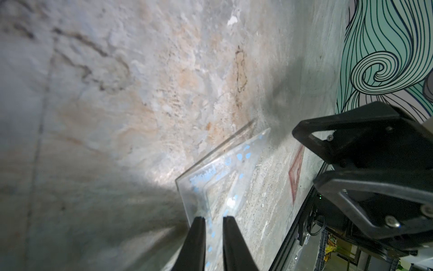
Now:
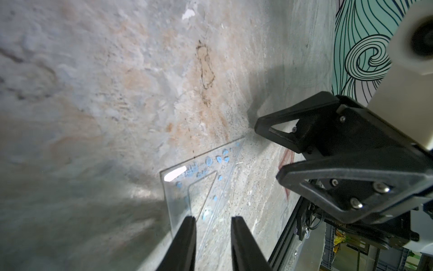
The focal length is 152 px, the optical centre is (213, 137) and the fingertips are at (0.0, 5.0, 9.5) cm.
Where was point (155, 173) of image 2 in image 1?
[194, 168]
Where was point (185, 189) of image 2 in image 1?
[214, 186]
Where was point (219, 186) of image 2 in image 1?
[241, 186]
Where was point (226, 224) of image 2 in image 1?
[243, 223]
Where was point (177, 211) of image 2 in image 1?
[206, 207]
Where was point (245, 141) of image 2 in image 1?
[265, 144]
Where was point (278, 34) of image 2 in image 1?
[299, 44]
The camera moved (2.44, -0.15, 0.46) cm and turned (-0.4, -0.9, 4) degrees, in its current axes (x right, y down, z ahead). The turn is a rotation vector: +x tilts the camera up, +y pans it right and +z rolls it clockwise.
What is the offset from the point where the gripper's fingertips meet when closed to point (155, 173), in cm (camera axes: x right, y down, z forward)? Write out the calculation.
In image 1: (194, 168)
Lens distortion: small
With the camera's turn undone = (194, 168) rotated by (0.4, 0.9, -4) degrees = (199, 168)
Disparity in x = 199 − 155 = 44 px
Pixels from centre = 199 − 213 = -14 px
Depth = (focal length × move right − pixels from centre × move ahead) / disparity = (152 × 2.44 − (-14) × 0.46) / 44 = (370.88 − (-6.44)) / 44 = 377.32 / 44 = 8.6 cm
Right of the camera = (x − centre x) × depth / focal length = (155 − 213) × 8.6 / 152 = -3.3 cm
Down from the camera = (y − centre y) × depth / focal length = (173 − 137) × 8.6 / 152 = 2.0 cm
From the fingertips = (right, down, depth) − fingertips = (-3.3, 2.0, 8.6) − (0.0, 5.0, 9.5) = (-3.3, -3.0, -0.9) cm
Between the fingers? no
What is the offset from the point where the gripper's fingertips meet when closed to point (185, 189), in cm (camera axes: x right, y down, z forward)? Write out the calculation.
In image 1: (214, 186)
Lens distortion: small
With the camera's turn undone = (214, 186) rotated by (0.4, 0.9, -4) degrees = (220, 185)
Disparity in x = 220 − 185 = 35 px
Pixels from centre = 220 − 213 = 7 px
Depth = (focal length × move right − pixels from centre × move ahead) / disparity = (152 × 2.44 − 7 × 0.46) / 35 = (370.88 − 3.22) / 35 = 367.66 / 35 = 10.5 cm
Right of the camera ≈ -2.0 cm
Down from the camera ≈ 3.3 cm
From the fingertips = (right, down, depth) − fingertips = (-2.0, 3.3, 10.5) − (0.0, 5.0, 9.5) = (-2.0, -1.7, 1.0) cm
Between the fingers? no
